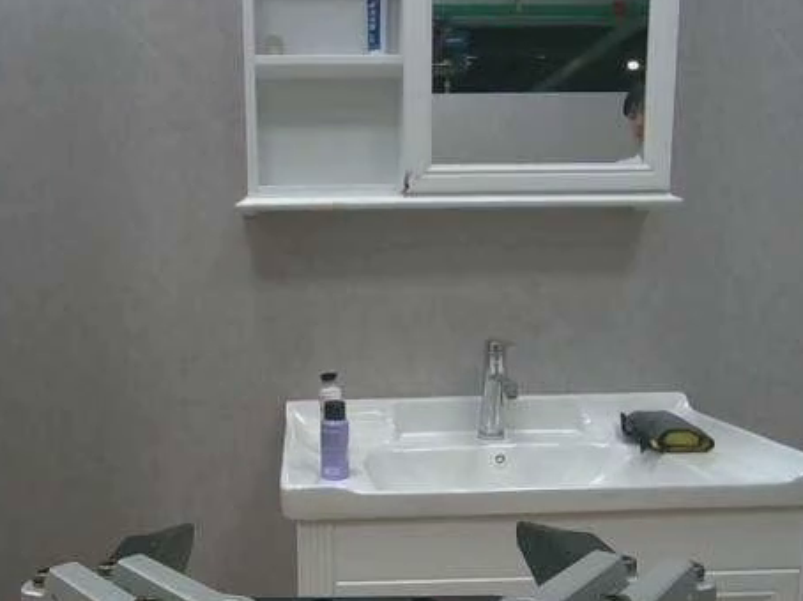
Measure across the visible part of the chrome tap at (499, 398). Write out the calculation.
Actual span ≈ 18.1 cm
Edge pixels: (496, 438), (504, 343)
Span in pixels = sqrt((504 - 496)^2 + (438 - 343)^2) = 95 px
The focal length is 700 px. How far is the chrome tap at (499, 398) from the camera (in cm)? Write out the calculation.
Distance = focal length * actual span / span in pixels = 700 * 18.1 / 95 = 133.4 cm
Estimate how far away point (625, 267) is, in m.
1.335
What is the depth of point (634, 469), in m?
1.204
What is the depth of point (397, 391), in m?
1.359
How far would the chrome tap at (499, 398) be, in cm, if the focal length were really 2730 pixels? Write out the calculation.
Distance = focal length * actual span / span in pixels = 2730 * 18.1 / 95 = 520.1 cm
